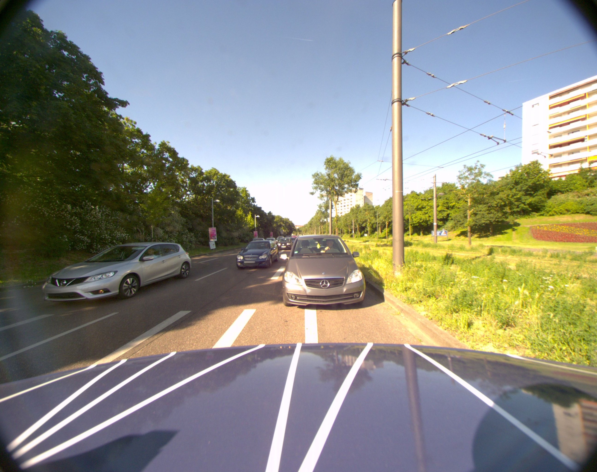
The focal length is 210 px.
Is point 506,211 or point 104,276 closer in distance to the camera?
point 104,276

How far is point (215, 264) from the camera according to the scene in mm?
13605

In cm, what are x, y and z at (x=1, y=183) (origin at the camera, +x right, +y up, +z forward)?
(-1234, 224, 866)

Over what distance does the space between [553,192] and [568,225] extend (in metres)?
11.0

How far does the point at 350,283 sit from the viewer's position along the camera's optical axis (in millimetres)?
4288

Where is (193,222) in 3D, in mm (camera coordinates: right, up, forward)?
(-14195, 2073, 27979)

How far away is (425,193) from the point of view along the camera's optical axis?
6050cm

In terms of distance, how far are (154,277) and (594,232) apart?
46.6 metres

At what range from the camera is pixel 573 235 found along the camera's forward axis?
27301mm

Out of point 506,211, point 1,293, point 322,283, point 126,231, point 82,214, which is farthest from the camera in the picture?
point 506,211

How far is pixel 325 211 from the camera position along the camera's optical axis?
30.7m

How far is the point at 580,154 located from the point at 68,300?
95.9 m

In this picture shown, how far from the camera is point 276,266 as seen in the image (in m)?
12.0

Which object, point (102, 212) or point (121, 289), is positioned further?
point (102, 212)

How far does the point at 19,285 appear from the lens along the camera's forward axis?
796cm

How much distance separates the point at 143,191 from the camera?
20.2 meters

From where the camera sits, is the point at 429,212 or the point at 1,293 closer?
the point at 1,293

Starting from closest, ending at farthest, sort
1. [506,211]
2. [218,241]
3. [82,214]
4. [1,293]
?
[1,293]
[82,214]
[218,241]
[506,211]

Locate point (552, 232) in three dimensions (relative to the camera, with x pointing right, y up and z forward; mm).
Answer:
(35641, 846, 29584)

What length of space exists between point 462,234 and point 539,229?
9.95m

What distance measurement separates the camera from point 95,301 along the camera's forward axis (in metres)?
5.08

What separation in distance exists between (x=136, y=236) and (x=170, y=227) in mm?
3611

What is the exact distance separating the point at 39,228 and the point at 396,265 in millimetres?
18547
